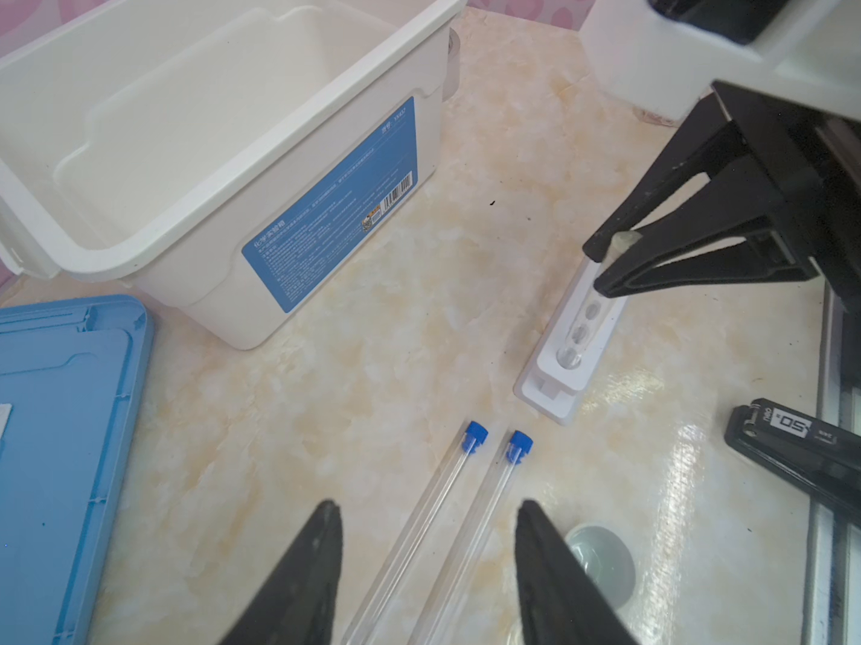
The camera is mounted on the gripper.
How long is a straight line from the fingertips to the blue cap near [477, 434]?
around 22.1 cm
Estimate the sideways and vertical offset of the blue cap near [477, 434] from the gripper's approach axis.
right by 4.4 cm / down by 13.9 cm
